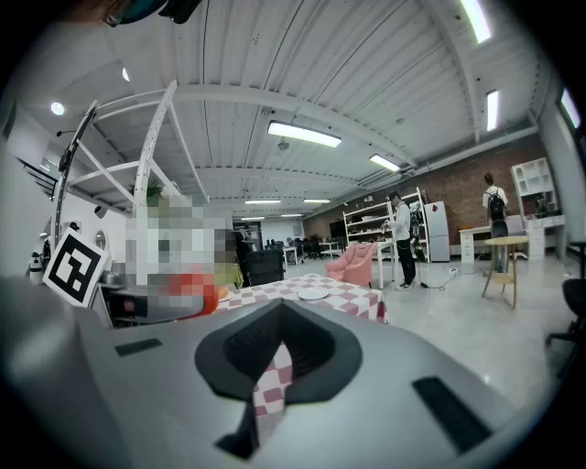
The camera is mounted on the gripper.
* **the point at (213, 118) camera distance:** 1.53 m
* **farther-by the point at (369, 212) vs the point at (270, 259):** 2.98 m
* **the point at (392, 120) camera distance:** 1.74 m
